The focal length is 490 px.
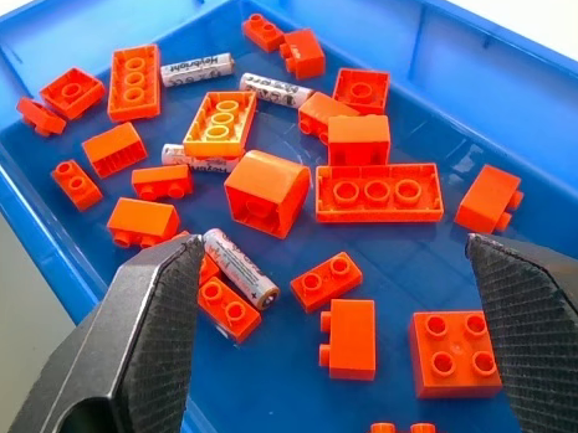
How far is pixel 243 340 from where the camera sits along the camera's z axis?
0.197 metres

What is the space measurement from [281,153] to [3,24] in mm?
170

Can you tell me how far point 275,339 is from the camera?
0.197m

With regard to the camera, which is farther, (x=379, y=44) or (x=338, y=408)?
(x=379, y=44)

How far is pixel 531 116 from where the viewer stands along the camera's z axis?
224mm

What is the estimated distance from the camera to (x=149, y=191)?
23.9 cm

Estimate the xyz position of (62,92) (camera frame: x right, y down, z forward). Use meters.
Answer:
(-0.133, -0.073, 0.282)

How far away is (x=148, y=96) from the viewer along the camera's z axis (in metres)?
0.280

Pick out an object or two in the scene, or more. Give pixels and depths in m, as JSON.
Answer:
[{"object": "battery", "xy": [240, 271], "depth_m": 0.206}, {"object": "small brick", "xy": [229, 305], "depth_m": 0.198}]

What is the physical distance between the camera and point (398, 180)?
9.12 inches

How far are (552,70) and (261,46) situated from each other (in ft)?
0.549

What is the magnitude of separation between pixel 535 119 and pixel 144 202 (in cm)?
18.2

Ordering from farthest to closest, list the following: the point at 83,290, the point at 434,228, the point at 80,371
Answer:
the point at 434,228
the point at 83,290
the point at 80,371

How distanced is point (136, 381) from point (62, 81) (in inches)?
10.93

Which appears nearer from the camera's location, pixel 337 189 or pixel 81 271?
pixel 81 271

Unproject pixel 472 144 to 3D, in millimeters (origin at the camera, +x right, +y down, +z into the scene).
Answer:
(91, -36, 248)

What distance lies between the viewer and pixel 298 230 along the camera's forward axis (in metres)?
0.228

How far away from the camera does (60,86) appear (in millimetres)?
287
